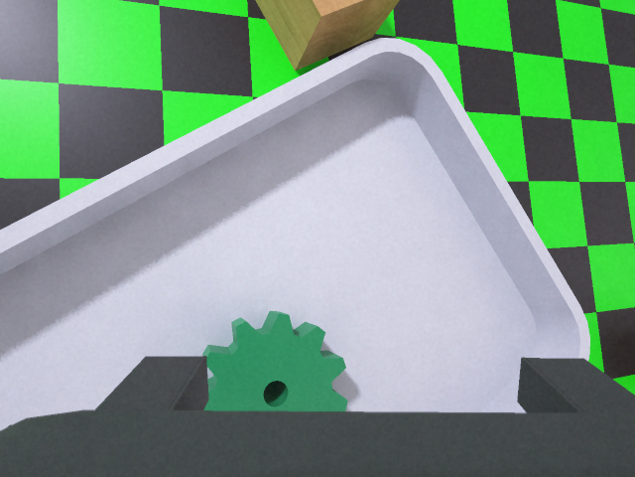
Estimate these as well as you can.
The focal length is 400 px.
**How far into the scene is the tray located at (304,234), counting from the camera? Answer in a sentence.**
The camera sees the tray located at (304,234) at a depth of 16.2 cm.

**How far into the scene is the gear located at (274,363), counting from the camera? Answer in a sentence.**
The camera sees the gear located at (274,363) at a depth of 13.6 cm.

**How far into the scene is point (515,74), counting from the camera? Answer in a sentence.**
The camera sees point (515,74) at a depth of 21.0 cm.

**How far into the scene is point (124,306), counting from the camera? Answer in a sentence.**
The camera sees point (124,306) at a depth of 13.9 cm.

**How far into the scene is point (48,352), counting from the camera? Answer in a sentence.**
The camera sees point (48,352) at a depth of 13.1 cm.

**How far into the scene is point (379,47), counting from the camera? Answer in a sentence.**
The camera sees point (379,47) at a depth of 15.6 cm.

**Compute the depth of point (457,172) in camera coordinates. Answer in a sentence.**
In camera coordinates, point (457,172) has a depth of 18.0 cm.

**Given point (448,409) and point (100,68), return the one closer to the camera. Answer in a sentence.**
Between point (448,409) and point (100,68), the one more in the foreground is point (100,68).

